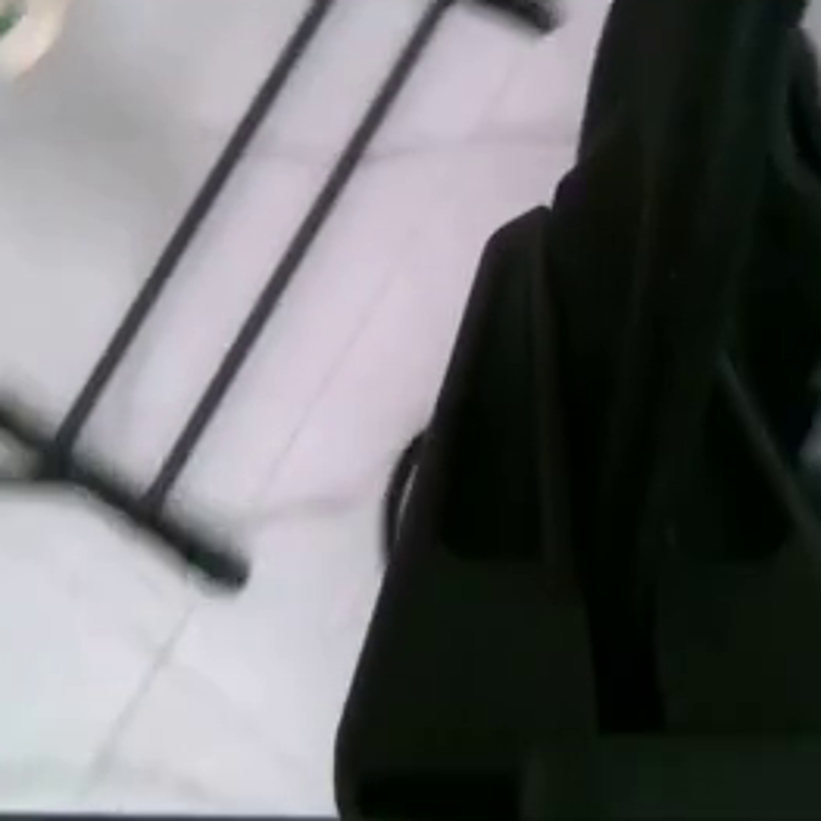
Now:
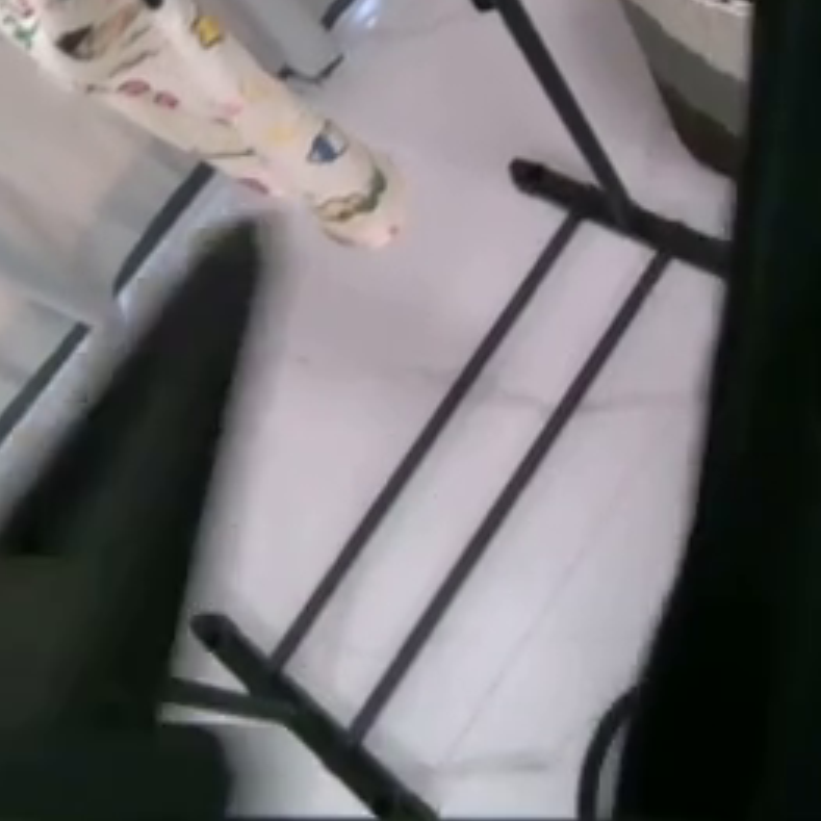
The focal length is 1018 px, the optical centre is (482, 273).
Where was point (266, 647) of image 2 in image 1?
[56, 416]
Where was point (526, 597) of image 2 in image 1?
[321, 346]
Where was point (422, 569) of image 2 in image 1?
[213, 329]
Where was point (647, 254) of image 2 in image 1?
out of view
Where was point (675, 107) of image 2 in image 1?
out of view
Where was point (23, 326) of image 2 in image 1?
out of view
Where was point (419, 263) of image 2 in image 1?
[184, 13]
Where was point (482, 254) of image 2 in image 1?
[253, 0]
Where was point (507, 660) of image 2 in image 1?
[306, 407]
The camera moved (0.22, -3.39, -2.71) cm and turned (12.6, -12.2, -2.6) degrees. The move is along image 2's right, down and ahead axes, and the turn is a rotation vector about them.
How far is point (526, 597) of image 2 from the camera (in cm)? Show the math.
Match in image 1: (321, 346)
Lens distortion: small
Corrected for the turn = (321, 346) rotated by (-12.6, 12.2, 2.6) degrees = (529, 574)
Parallax in y = 574 - 597 = -23 px
Pixels from centre = 574 - 273 = 301 px
Depth = (focal length * move down - pixels from centre * move ahead) / parallax = (1018 * (-3.39) - 301 * (-2.71)) / (-23) = (-3451.02 - (-815.71)) / (-23) = -2635.31 / (-23) = 114.6 cm
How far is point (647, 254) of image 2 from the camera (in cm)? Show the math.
Match in image 1: out of view, so can't triangulate
Depth by eye ~ 128.9 cm
